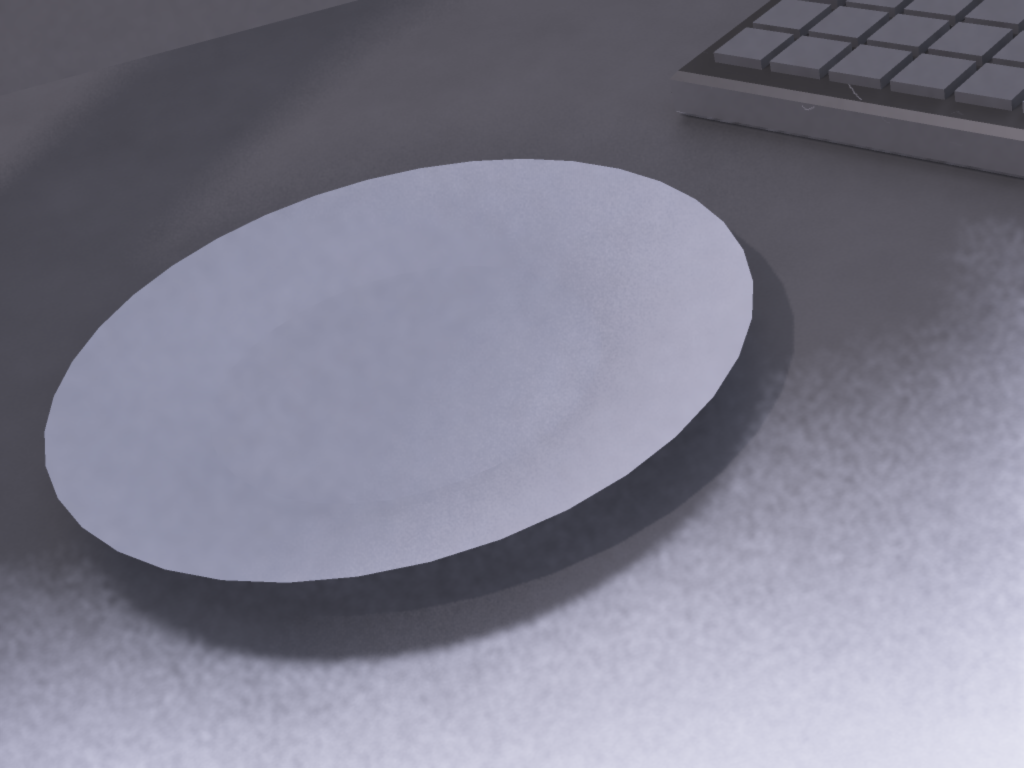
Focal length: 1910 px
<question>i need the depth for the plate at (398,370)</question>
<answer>45.7 centimeters.</answer>
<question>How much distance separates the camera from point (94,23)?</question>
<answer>I'd say 82.1 centimeters.</answer>
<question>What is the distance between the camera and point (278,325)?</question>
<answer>Close to 48.6 centimeters.</answer>
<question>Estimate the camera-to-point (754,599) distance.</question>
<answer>It's 37.0 centimeters away.</answer>
